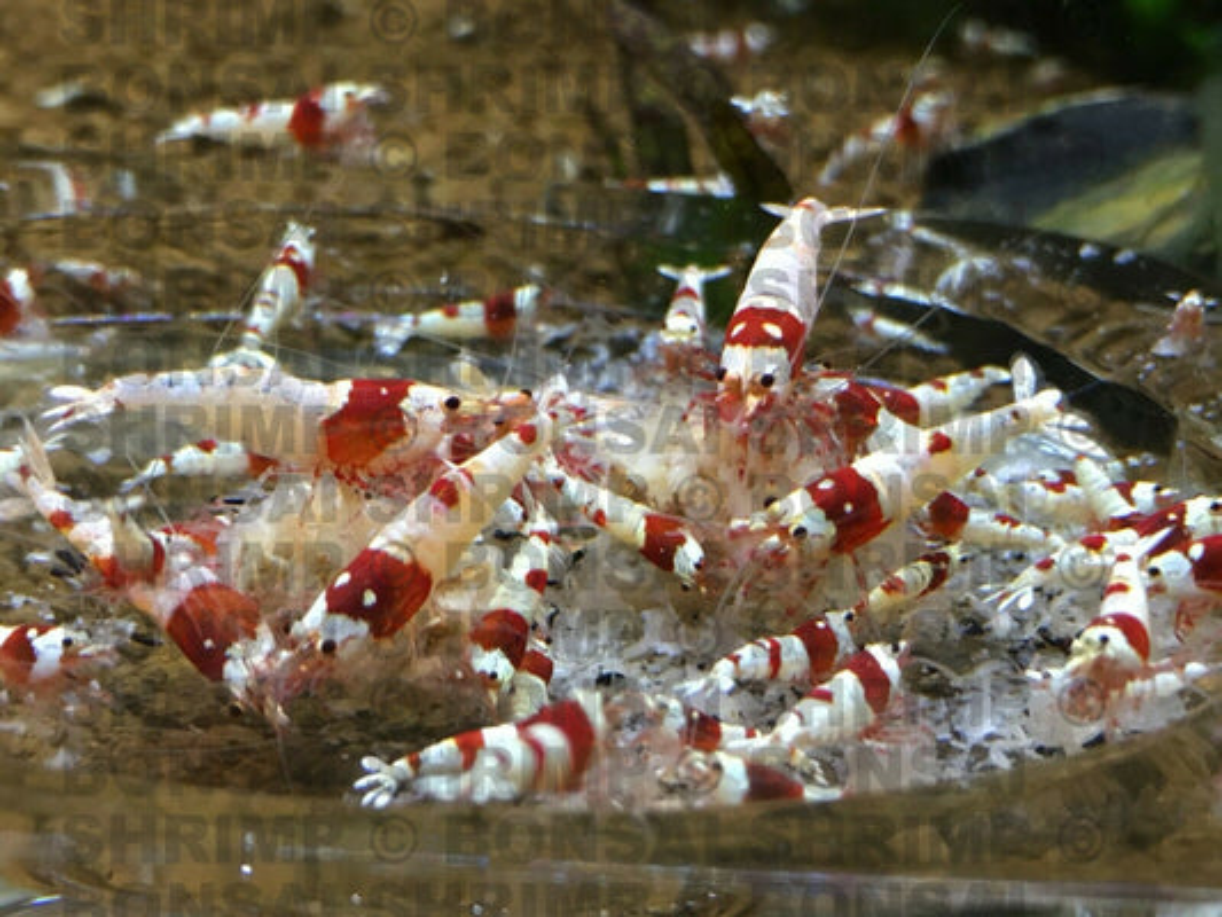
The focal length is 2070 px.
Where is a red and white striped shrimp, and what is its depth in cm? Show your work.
Pixel: (301, 416)
Edge pixels: (53, 393), (517, 416)
Size in pixels = √((517 - 53)² + (416 - 393)²) = 465 px
Actual size ≈ 2.5 cm
Depth = focal length · actual size / size in pixels = 2070 · 2.5 / 465 = 11.1 cm
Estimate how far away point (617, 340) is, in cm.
14.2
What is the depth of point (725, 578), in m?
0.107
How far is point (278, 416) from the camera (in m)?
0.112
